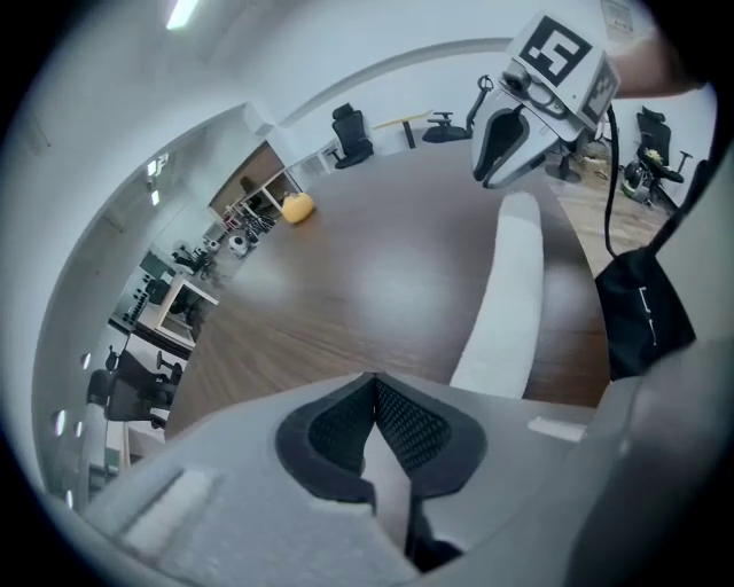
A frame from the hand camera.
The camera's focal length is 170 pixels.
Question: How far is the surface at column 319, row 163 to the surface at column 507, row 243? A rough figure will do. Tell me briefly.
Answer: ~11 feet

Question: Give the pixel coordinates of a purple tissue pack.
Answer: I can't see the purple tissue pack here.

Question: Can you tell how far the surface at column 266, row 182 is from the camera? A rough figure will do. Tell me briefly.
Answer: Maybe 9 feet.

Question: Find a dark tabletop and give the pixel.
Answer: column 379, row 263

